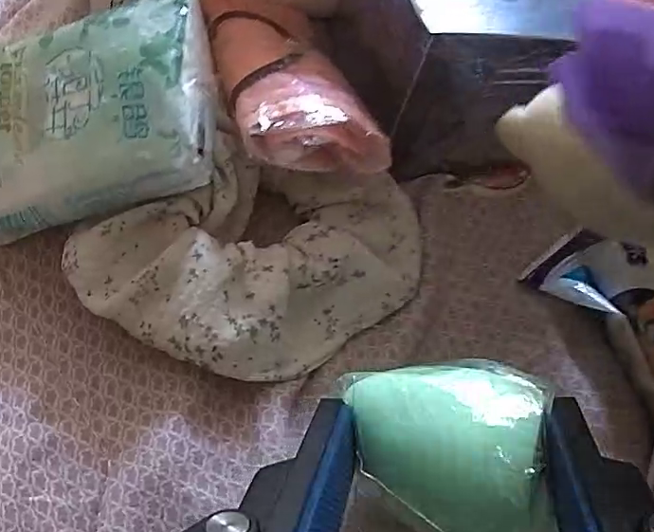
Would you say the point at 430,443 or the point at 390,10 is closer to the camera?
the point at 430,443

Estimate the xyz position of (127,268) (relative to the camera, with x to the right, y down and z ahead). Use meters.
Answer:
(-0.052, 0.001, 0.144)

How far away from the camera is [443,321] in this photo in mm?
173

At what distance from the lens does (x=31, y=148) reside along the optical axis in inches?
5.33

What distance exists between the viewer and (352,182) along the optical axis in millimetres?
175

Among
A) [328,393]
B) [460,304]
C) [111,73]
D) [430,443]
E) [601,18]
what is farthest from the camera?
[460,304]

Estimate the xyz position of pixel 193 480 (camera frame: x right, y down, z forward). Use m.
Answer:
(-0.034, 0.052, 0.134)

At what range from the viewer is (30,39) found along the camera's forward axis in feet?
0.463

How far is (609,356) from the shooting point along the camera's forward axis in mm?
178

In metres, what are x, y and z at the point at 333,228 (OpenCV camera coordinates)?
(0.002, -0.011, 0.165)

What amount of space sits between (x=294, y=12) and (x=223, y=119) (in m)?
0.070

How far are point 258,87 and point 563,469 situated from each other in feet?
0.387

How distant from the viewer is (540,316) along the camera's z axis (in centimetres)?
18.2

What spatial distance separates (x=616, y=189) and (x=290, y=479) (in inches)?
3.12

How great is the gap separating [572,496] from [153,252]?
11.2 centimetres

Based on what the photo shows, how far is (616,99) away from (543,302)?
11.4 cm

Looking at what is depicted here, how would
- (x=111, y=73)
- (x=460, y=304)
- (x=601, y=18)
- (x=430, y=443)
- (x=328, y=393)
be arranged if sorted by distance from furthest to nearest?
(x=460, y=304), (x=328, y=393), (x=111, y=73), (x=430, y=443), (x=601, y=18)

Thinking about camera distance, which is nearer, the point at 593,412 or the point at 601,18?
the point at 601,18

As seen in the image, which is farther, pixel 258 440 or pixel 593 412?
pixel 593 412

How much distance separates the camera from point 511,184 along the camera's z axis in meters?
0.208

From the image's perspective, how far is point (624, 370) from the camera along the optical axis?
0.574 ft

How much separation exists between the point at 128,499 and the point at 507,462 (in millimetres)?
89

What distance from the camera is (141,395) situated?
0.466 feet
